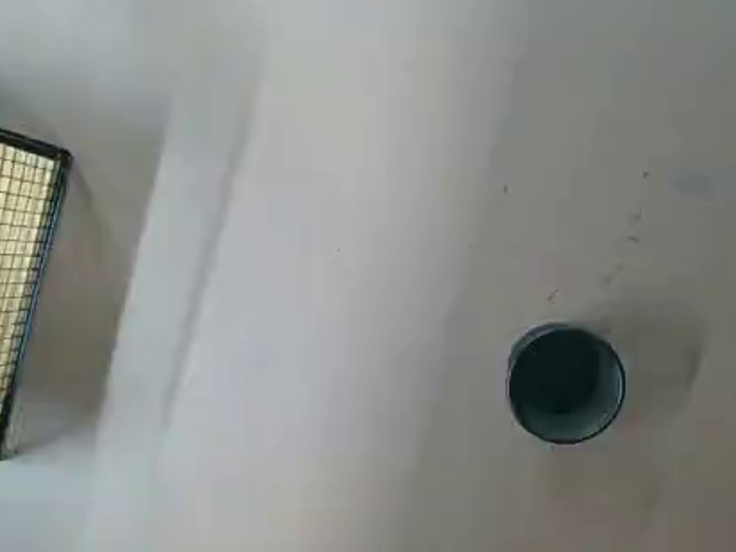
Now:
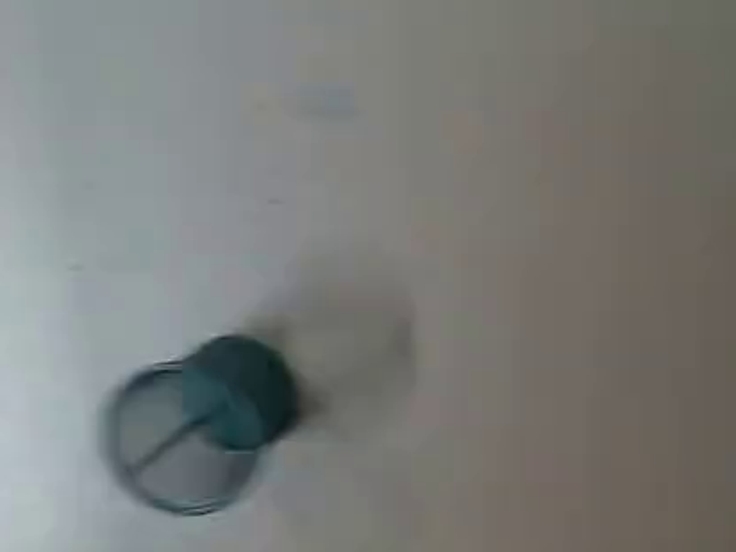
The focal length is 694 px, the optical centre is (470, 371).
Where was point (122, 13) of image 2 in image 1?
[574, 85]
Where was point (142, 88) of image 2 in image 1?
[568, 137]
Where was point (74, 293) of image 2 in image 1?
[463, 264]
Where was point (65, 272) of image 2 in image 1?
[462, 247]
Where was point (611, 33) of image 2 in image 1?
out of view
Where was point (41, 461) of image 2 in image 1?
[386, 381]
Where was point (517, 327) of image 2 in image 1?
out of view
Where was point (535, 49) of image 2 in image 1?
out of view
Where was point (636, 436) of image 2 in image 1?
out of view
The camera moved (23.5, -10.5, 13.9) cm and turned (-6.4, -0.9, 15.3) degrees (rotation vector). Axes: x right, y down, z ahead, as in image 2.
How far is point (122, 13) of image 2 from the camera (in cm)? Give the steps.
Match in image 1: (574, 85)
Lens distortion: small
Corrected for the turn = (574, 85) rotated by (6.4, 0.9, -15.3) degrees = (497, -31)
Shift in x = 497 - 122 = 375 px
Pixels from centre = 497 - 470 = 27 px
Depth = (focal length · move right - pixels from centre · move ahead) / shift = (694 · 23.5 - 27 · 13.9) / 375 = (16309 - 375.3) / 375 = 15933.7 / 375 = 42.5 cm
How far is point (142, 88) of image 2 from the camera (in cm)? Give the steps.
Match in image 1: (568, 137)
Lens distortion: small
Corrected for the turn = (568, 137) rotated by (6.4, 0.9, -15.3) degrees = (505, 27)
Shift in x = 505 - 142 = 363 px
Pixels from centre = 505 - 470 = 35 px
Depth = (focal length · move right - pixels from centre · move ahead) / shift = (694 · 23.5 - 35 · 13.9) / 363 = (16309 - 486.5) / 363 = 15822.5 / 363 = 43.6 cm
